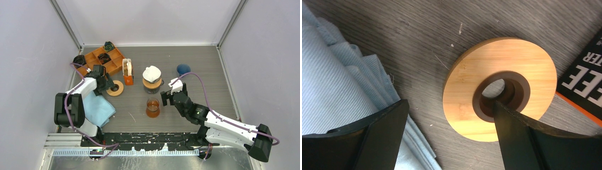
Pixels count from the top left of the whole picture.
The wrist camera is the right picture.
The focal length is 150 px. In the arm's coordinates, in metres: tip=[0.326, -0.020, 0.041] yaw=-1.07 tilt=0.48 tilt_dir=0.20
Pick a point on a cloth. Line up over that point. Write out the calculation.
Cloth: at (334, 89)
Going straight down, the gripper lands at: (449, 103)
Error right in the picture ≈ -0.078 m
Error up in the picture ≈ 0.036 m
Picture right, in the arm's axes = (cos(yaw), sin(yaw)) = (cos(-1.07), sin(-1.07)) = (0.480, -0.877)
Picture up, in the arm's axes = (-sin(yaw), cos(yaw)) = (0.877, 0.480)
Move = error right · picture right + error up · picture up = -0.078 · (0.480, -0.877) + 0.036 · (0.877, 0.480) = (-0.006, 0.086) m
New position = tip + move = (0.326, -0.020) + (-0.006, 0.086) = (0.320, 0.066) m
Distance to move = √((-0.006)² + 0.086²) = 0.086 m
Lined up before moving (within 0.02 m)? 0.086 ≥ 0.02, so no
